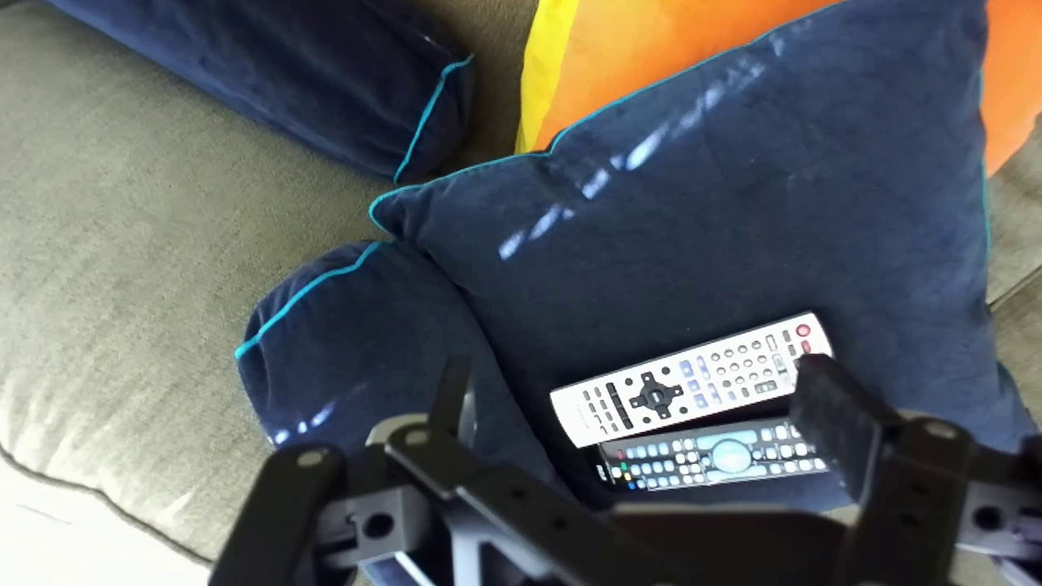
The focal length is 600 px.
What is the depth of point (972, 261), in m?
0.39
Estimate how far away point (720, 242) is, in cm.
37.4
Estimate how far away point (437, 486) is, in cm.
10.0
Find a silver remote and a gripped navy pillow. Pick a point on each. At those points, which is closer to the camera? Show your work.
Silver remote: pixel (728, 373), depth ≈ 39.3 cm
Gripped navy pillow: pixel (345, 72), depth ≈ 54.5 cm
Depths: 39.3 < 54.5
Answer: silver remote
